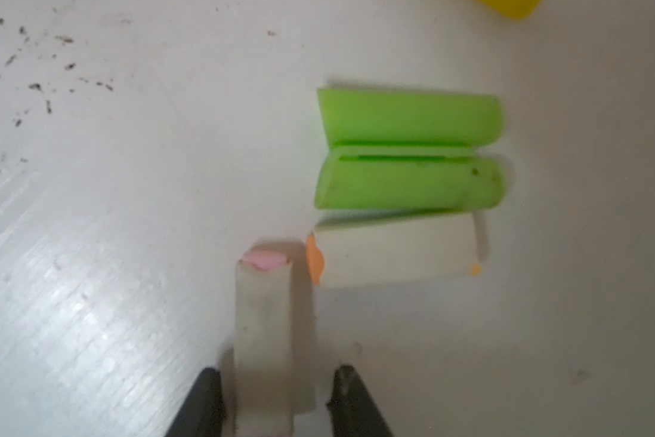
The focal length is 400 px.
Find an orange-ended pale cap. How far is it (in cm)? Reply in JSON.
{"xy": [395, 258], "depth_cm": 9.4}
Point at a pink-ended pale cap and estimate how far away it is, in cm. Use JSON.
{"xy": [263, 341], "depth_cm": 9.5}
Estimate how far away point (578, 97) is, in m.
0.101
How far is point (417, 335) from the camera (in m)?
0.099
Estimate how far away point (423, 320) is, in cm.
9.9
